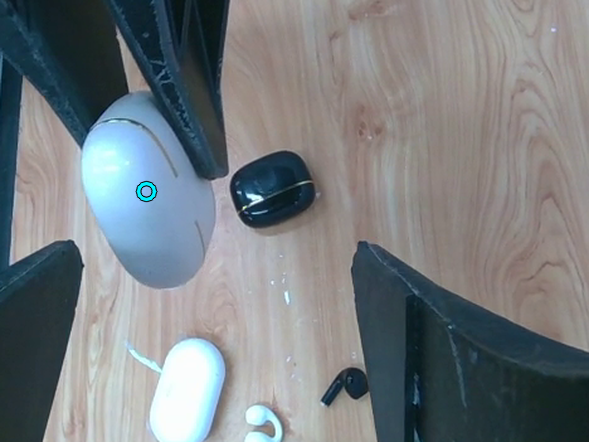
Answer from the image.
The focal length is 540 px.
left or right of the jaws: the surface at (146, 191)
left

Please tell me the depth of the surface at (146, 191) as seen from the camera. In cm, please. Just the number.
13.4

